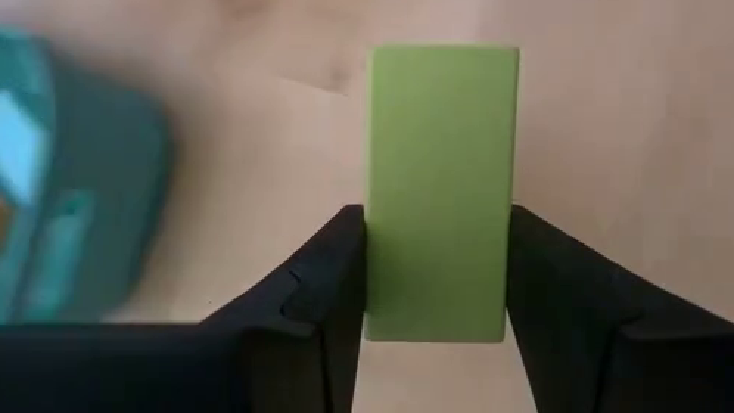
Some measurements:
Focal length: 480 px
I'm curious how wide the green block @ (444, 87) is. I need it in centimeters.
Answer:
2.8 centimeters.
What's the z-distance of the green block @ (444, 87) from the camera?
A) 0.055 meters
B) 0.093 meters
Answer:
B) 0.093 meters
